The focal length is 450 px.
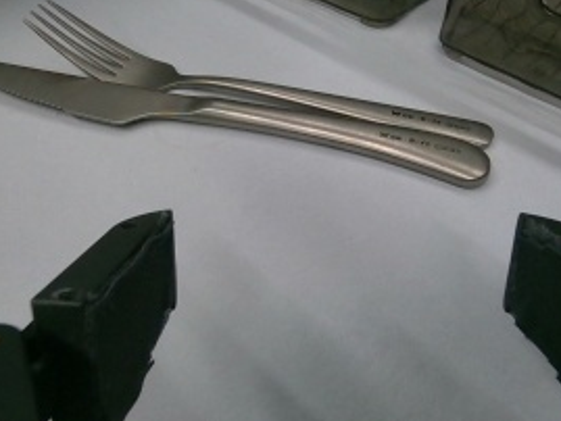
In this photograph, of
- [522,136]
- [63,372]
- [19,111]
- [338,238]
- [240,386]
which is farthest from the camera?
[19,111]

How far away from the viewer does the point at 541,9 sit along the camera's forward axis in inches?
6.08

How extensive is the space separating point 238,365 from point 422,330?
51 millimetres

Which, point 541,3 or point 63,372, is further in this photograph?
point 541,3

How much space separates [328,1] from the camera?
21.8 cm

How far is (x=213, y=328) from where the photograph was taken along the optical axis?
12.9 cm

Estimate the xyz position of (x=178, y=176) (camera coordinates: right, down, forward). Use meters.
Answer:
(-0.036, -0.012, 0.163)

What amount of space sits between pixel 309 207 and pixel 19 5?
20.7 cm

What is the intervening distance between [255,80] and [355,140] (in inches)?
2.21

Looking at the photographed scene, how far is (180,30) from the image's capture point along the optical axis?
218mm

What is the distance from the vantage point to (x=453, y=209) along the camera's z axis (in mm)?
147

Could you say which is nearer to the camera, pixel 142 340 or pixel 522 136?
pixel 142 340

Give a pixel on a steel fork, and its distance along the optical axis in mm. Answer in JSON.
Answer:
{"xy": [167, 76], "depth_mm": 194}

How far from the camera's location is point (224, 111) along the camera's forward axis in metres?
0.175

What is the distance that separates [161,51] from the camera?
20.9 cm

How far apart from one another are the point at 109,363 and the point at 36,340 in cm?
1.0

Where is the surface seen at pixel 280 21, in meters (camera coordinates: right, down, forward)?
(0.000, -0.091, 0.216)

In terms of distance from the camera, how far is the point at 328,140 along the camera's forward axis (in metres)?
0.165
